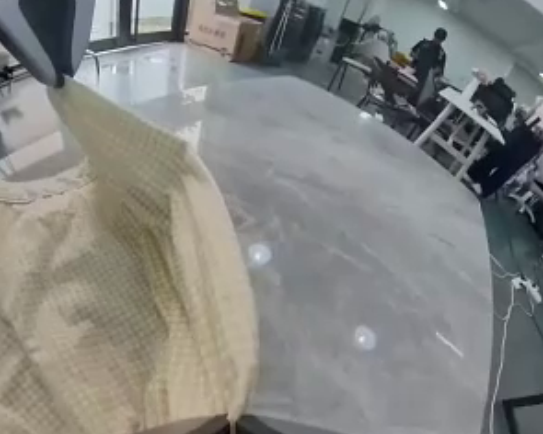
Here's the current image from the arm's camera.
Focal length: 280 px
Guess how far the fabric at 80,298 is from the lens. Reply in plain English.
Maybe 7.7in.
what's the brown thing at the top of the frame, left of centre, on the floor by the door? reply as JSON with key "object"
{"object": "cardboard box"}
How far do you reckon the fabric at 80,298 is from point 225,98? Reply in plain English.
Roughly 19.1in in a straight line.
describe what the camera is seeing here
A gripper is holding up part of a checked cloth over a large shiny table, with people and desks in the background of the room.
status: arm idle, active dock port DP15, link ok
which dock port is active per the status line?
DP15
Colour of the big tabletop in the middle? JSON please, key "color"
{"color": "grey"}
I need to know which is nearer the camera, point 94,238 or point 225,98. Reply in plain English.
Point 94,238 is closer.
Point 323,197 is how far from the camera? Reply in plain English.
It's roughly 16.1in from the lens.
